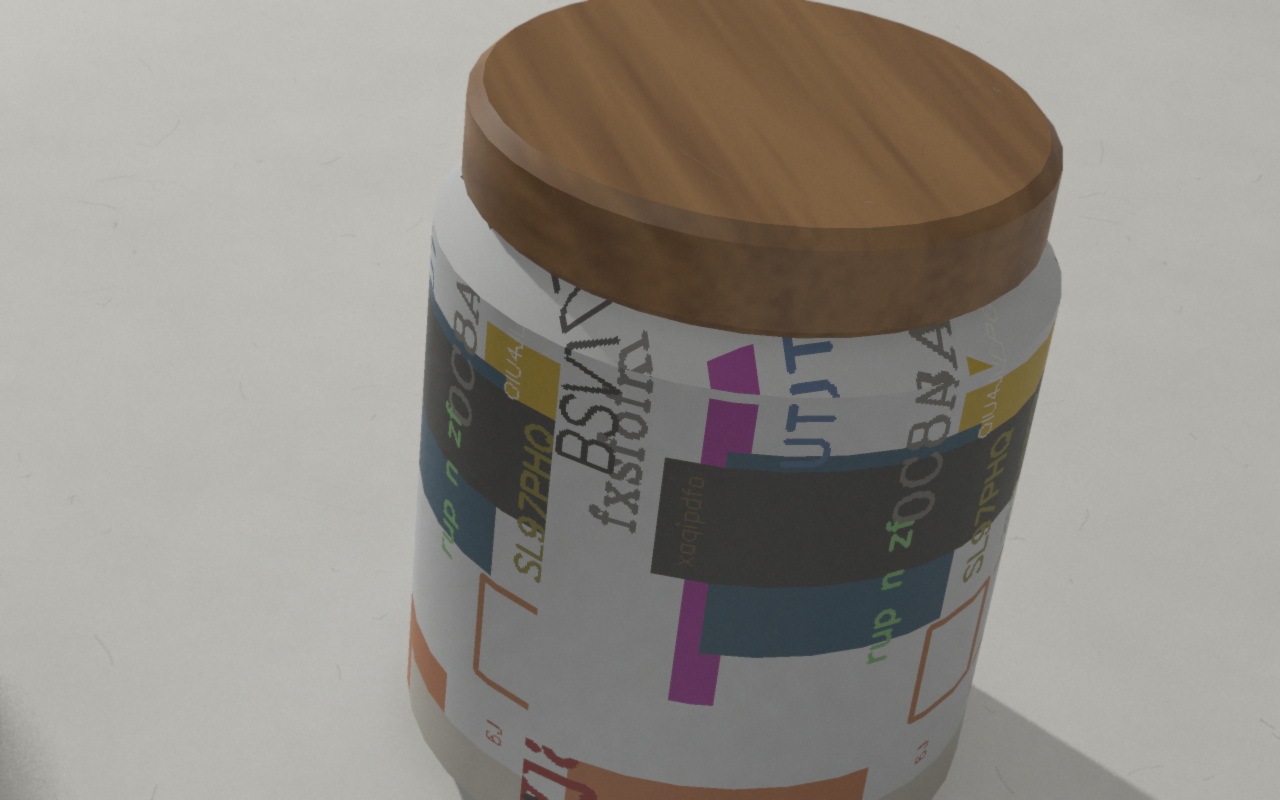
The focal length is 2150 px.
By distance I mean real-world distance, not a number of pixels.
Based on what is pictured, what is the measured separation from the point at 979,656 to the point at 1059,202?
0.183 meters

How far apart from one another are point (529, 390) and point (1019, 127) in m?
0.073

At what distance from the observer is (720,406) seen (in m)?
0.257

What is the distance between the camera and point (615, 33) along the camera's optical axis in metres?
0.295

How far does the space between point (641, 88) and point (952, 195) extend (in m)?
0.045

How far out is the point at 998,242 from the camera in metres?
0.261

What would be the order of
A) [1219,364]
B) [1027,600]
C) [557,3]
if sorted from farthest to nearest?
[557,3]
[1219,364]
[1027,600]

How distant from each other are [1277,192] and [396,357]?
0.235 meters

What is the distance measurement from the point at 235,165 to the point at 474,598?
21.9 centimetres

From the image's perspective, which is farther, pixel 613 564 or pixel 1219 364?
pixel 1219 364

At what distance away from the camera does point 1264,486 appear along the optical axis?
41.0 centimetres

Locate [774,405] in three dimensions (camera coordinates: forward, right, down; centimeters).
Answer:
(25.6, 1.6, 0.1)

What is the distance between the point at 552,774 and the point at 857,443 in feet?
0.222

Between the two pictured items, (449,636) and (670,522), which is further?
(449,636)

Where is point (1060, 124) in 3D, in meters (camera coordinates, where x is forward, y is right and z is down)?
(0.550, 0.108, -0.070)

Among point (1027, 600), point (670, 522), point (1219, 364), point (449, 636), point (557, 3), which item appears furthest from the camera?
point (557, 3)

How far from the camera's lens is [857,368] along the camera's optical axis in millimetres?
258

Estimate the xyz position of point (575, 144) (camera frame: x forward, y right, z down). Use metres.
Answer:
(0.263, -0.008, -0.031)

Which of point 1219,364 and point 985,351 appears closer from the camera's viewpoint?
point 985,351

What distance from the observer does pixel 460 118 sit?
0.516 meters

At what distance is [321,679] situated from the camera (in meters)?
0.334

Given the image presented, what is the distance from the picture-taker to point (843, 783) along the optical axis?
0.294 meters

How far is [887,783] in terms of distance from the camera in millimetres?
300
